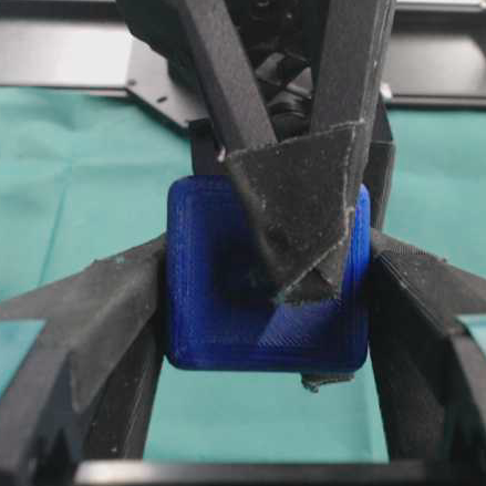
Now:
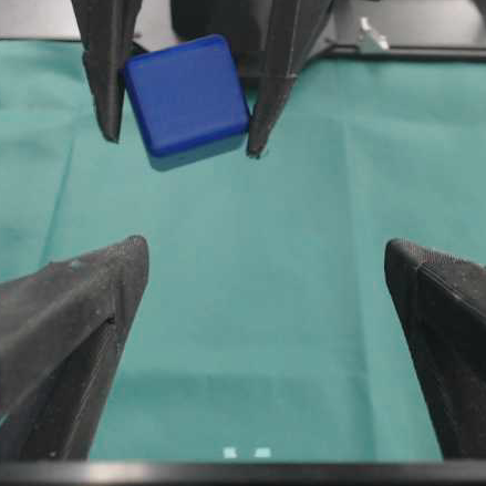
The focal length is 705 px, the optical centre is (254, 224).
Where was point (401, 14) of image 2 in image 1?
[405, 60]
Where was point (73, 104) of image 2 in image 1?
[66, 155]
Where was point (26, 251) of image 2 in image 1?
hidden
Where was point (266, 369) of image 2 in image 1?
[262, 447]
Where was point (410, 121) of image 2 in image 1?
[413, 173]
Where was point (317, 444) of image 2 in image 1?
out of view
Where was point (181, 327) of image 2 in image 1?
[172, 399]
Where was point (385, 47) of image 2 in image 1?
[388, 95]
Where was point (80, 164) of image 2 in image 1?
[70, 219]
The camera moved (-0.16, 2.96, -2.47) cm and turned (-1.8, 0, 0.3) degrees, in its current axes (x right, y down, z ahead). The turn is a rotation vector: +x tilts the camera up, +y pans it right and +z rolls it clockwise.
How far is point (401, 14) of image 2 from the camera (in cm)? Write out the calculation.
In image 1: (405, 60)
Lens distortion: small
Without the rotation = (405, 60) rotated by (1.8, 0, -0.3) degrees = (405, 36)
Shift in y = 36 - 14 = 22 px
Pixels from centre = 36 - 224 = -188 px
Depth = (focal length * move down - pixels from centre * move ahead) / shift = (705 * 2.96 - (-188) * (-2.47)) / 22 = (2086.8 - 464.36) / 22 = 1622.44 / 22 = 73.7 cm
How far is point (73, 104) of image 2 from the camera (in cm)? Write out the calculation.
In image 1: (66, 155)
Lens distortion: small
Without the rotation = (66, 155) rotated by (1.8, 0, -0.3) degrees = (65, 134)
Shift in y = 134 - 104 = 30 px
Pixels from centre = 134 - 224 = -90 px
Depth = (focal length * move down - pixels from centre * move ahead) / shift = (705 * 2.96 - (-90) * (-2.47)) / 30 = (2086.8 - 222.3) / 30 = 1864.5 / 30 = 62.1 cm
